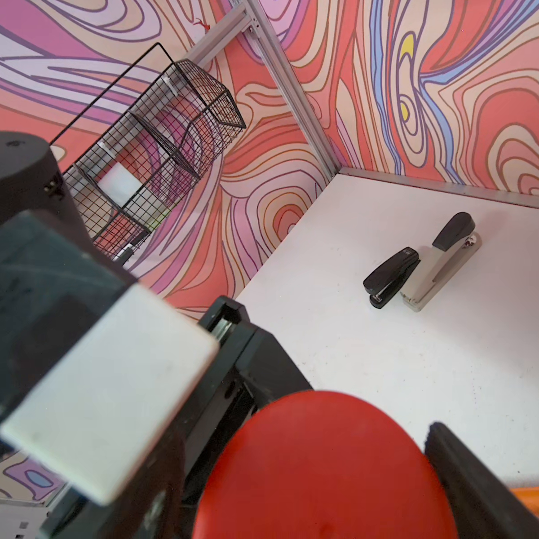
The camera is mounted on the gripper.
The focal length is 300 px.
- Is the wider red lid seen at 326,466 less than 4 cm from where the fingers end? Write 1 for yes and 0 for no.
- 1
